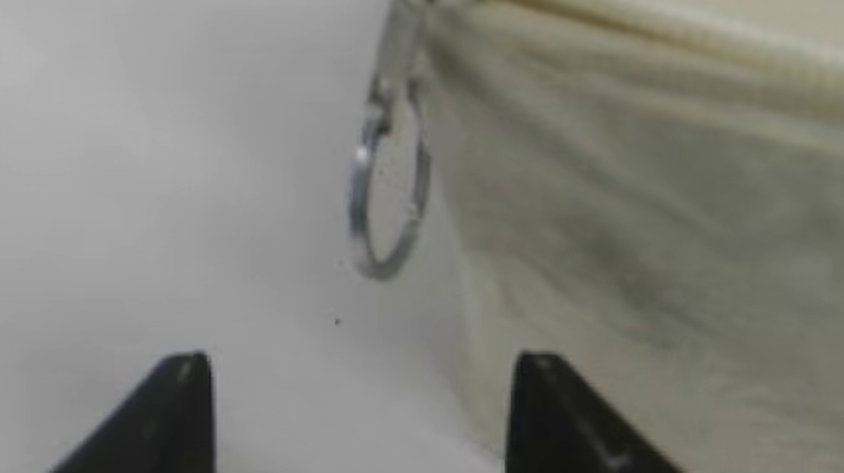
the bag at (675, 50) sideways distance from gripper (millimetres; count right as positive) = 33
